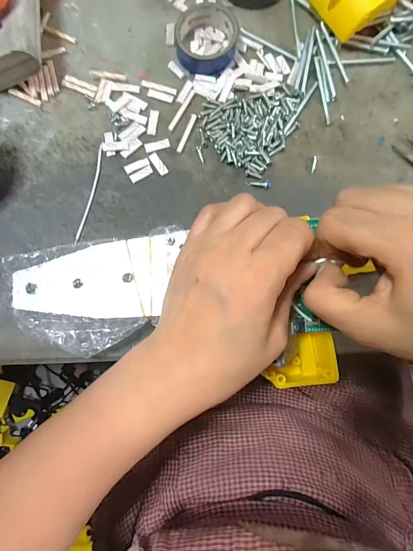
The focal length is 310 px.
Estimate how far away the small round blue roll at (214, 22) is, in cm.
26.7
